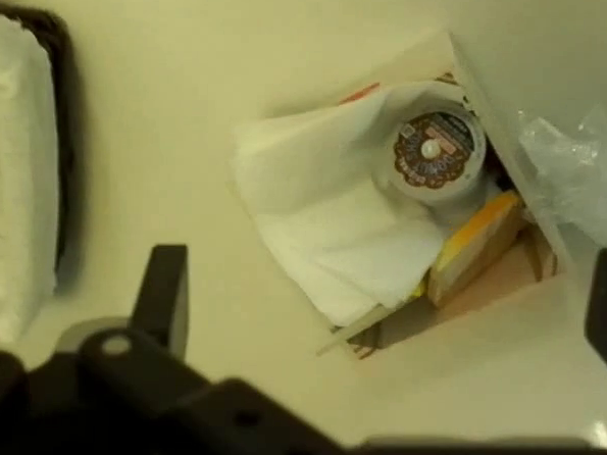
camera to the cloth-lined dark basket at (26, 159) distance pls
around 13.9 inches

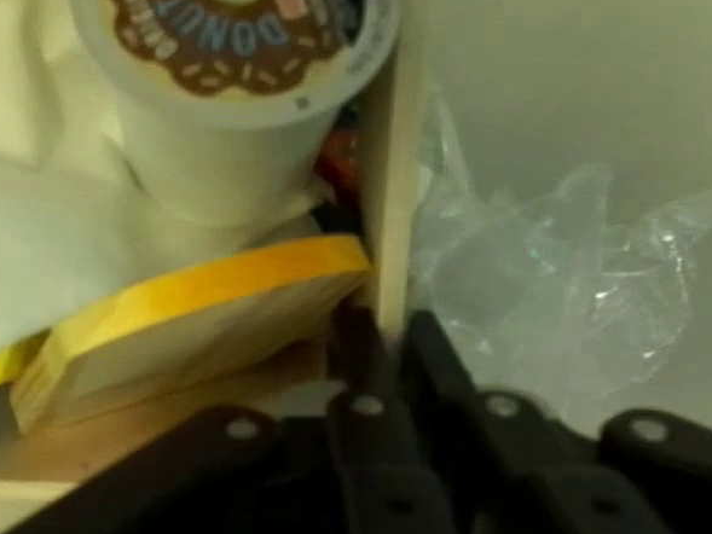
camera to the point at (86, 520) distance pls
around 3.8 inches

